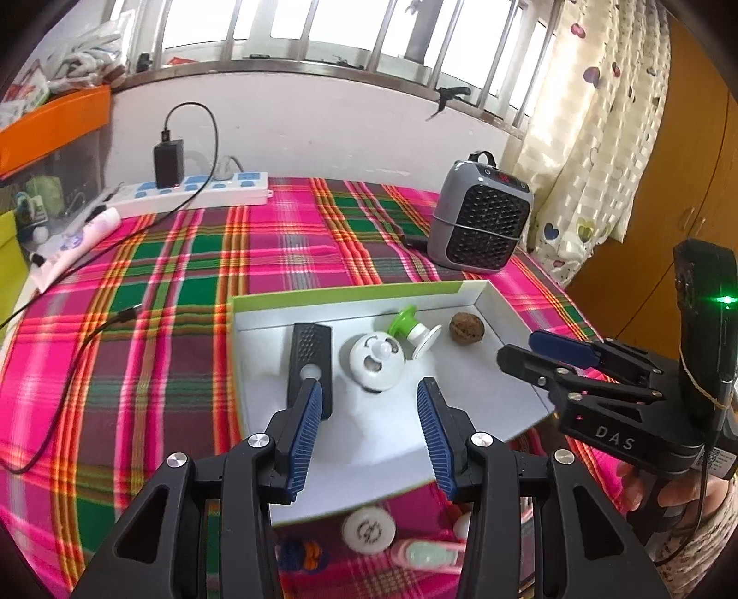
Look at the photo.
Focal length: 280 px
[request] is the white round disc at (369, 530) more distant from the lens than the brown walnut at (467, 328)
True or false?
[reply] false
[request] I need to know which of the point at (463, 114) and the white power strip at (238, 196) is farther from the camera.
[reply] The point at (463, 114), by depth.
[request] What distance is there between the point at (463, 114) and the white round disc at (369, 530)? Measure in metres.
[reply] Approximately 0.713 metres.
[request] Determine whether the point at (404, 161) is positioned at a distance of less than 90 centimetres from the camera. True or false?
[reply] true
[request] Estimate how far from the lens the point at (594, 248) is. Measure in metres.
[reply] That's 0.802 metres.
